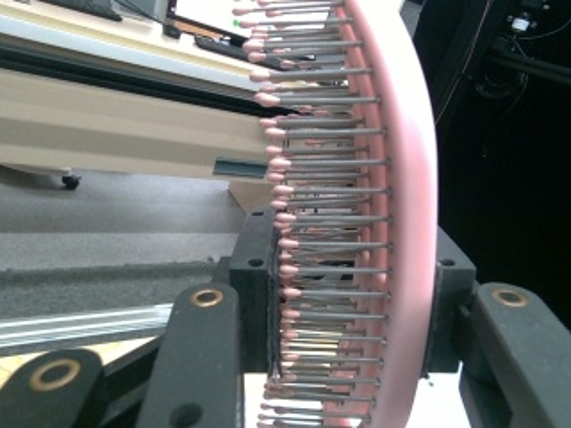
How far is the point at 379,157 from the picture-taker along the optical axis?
7.9cm

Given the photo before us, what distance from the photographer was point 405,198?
0.242ft

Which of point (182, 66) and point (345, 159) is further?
point (182, 66)

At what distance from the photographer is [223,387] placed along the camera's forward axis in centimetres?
5.3

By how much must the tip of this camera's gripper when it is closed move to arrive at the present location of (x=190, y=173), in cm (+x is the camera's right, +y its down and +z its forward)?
(-35.3, -15.0, 127.5)

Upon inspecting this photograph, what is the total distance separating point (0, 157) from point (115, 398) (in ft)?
4.303

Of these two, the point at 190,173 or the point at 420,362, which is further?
the point at 190,173

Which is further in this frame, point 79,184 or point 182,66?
point 79,184

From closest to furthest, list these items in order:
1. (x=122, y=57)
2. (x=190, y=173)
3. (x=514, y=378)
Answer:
(x=514, y=378) → (x=122, y=57) → (x=190, y=173)

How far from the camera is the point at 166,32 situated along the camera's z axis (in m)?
1.338

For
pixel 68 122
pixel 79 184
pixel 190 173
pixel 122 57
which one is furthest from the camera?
pixel 79 184

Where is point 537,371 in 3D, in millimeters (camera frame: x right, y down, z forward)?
(36, 23, 54)

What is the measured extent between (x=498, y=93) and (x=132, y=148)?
3.943 ft

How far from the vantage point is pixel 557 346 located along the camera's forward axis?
60mm

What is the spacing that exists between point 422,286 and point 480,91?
1.405 meters

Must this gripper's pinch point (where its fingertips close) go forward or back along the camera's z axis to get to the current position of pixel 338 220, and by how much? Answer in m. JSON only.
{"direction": "back", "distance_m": 0.028}

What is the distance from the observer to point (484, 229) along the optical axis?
1.319 meters

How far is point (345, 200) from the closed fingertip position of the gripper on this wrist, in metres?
0.028

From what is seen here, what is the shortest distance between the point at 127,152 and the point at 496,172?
1.226 m

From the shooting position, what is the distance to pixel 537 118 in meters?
1.150

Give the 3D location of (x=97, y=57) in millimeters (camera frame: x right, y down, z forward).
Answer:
(-491, -408, 1010)

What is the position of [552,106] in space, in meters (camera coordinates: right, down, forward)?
(0.777, -0.315, 1.103)

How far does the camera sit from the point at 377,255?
8.1 cm

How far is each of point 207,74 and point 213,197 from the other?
0.918 m

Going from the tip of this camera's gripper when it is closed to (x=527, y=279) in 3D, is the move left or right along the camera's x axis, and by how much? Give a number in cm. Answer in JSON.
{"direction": "right", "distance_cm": 73.7}

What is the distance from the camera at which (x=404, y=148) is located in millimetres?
73

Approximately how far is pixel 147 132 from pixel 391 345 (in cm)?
128.7
